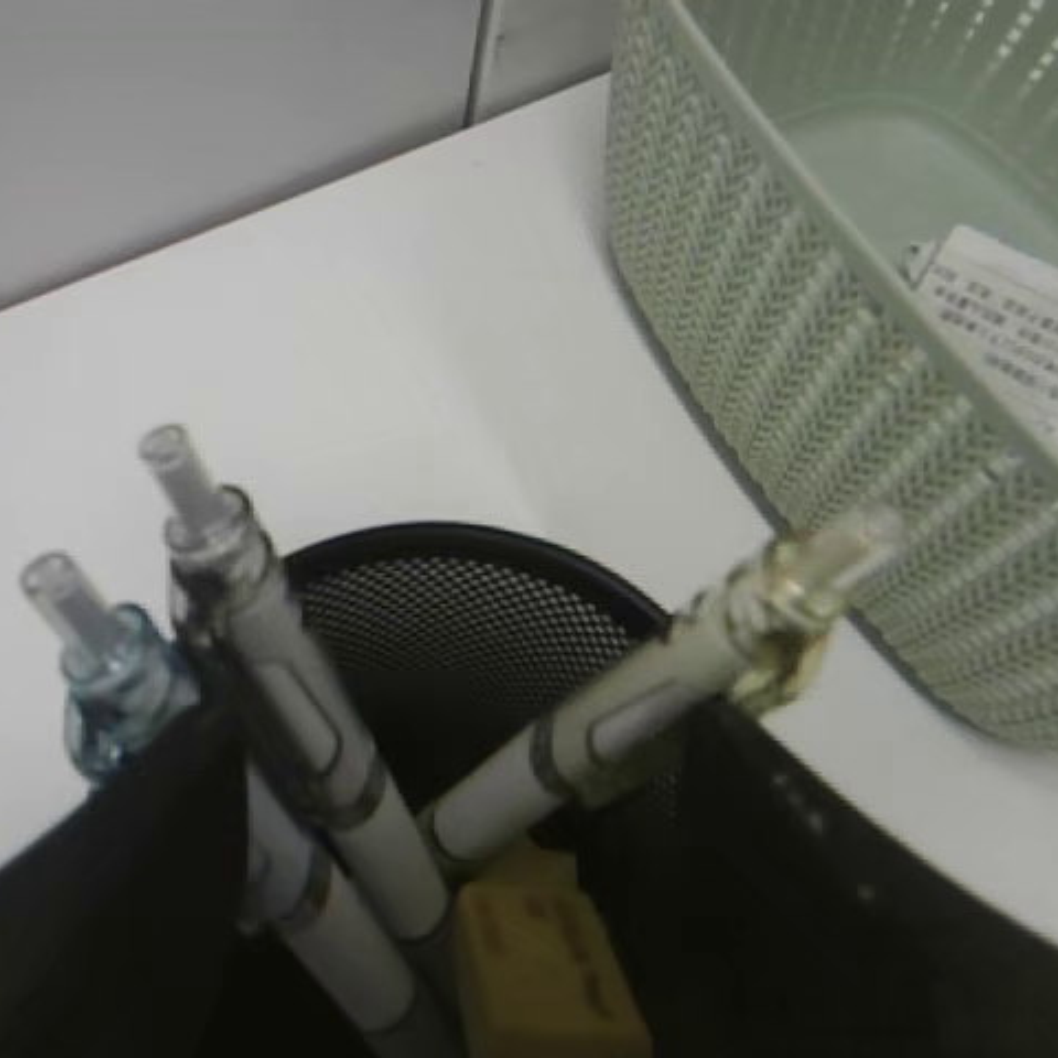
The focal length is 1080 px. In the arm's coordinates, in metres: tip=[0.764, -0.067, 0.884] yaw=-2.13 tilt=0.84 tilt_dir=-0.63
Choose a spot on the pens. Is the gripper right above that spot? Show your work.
Pens: pixel (314, 752)
Going straight down, the gripper lands at: (431, 862)
Offset right in the picture ≈ -0.017 m
Offset up in the picture ≈ 0.010 m
Picture right, in the arm's axes = (cos(yaw), sin(yaw)) = (cos(-2.13), sin(-2.13)) = (-0.531, -0.848)
Picture up, in the arm's axes = (-sin(yaw), cos(yaw)) = (0.848, -0.531)
Move = offset right × picture right + offset up × picture up = -0.017 × (-0.531, -0.848) + 0.010 × (0.848, -0.531) = (0.018, 0.009) m
New position = tip + move = (0.764, -0.067) + (0.018, 0.009) = (0.782, -0.058) m
Distance to move = √(0.018² + 0.009²) = 0.02012 m
Lined up (within 0.02 m)? 0.02012 ≥ 0.02, so no
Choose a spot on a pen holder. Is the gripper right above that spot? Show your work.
Pen holder: pixel (479, 640)
Going straight down, the gripper lands at: (431, 862)
Offset right in the picture ≈ 0.006 m
Offset up in the picture ≈ 0.030 m
Picture right, in the arm's axes = (cos(yaw), sin(yaw)) = (cos(-2.13), sin(-2.13)) = (-0.531, -0.848)
Picture up, in the arm's axes = (-sin(yaw), cos(yaw)) = (0.848, -0.531)
Move = offset right × picture right + offset up × picture up = 0.006 × (-0.531, -0.848) + 0.030 × (0.848, -0.531) = (0.022, -0.021) m
New position = tip + move = (0.764, -0.067) + (0.022, -0.021) = (0.786, -0.088) m
Distance to move = √(0.022² + (-0.021)²) = 0.030 m
Lined up (within 0.02 m)? 0.030 ≥ 0.02, so no
